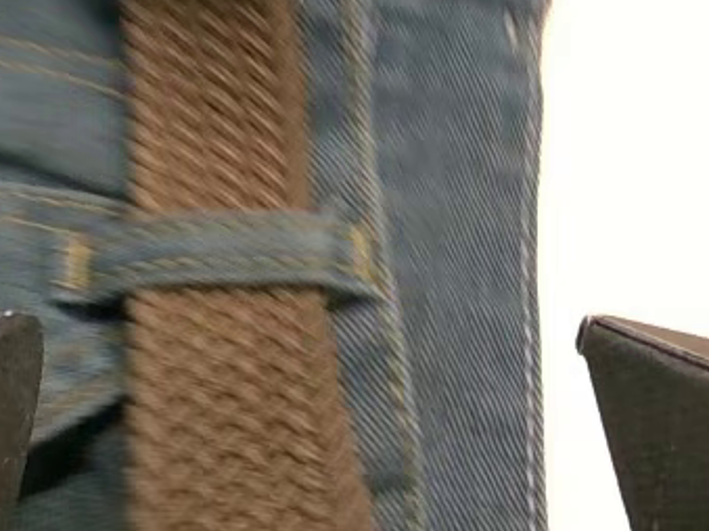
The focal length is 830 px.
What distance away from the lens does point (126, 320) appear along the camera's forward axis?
12.9 cm

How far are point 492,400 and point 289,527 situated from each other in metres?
0.043

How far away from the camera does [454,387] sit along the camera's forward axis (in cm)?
13.7

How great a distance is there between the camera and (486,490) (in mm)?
127

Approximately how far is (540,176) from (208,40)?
0.224 ft

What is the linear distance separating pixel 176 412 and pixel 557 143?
0.315ft

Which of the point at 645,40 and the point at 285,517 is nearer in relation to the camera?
the point at 285,517

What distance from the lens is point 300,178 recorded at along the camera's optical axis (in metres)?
0.143

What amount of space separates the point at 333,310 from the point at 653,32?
107mm

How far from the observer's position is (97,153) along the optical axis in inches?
5.56

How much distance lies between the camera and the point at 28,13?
14.8 centimetres

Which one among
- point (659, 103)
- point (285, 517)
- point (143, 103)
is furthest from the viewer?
point (659, 103)

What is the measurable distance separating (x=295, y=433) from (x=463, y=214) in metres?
0.057

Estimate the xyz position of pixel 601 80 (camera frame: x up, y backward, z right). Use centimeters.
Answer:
(3.9, -18.1, 5.1)

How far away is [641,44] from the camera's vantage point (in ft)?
0.620

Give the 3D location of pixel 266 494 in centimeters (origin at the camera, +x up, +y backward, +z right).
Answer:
(-3.1, -11.1, -1.2)

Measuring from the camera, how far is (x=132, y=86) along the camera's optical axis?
148 mm

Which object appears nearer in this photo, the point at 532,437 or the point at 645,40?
the point at 532,437

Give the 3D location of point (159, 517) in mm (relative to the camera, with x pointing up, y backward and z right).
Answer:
(-33, -106, -26)

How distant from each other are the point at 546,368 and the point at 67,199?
0.285 ft

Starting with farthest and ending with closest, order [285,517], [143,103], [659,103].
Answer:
[659,103] → [143,103] → [285,517]

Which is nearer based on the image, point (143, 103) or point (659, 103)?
point (143, 103)

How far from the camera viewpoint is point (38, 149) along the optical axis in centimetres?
13.7
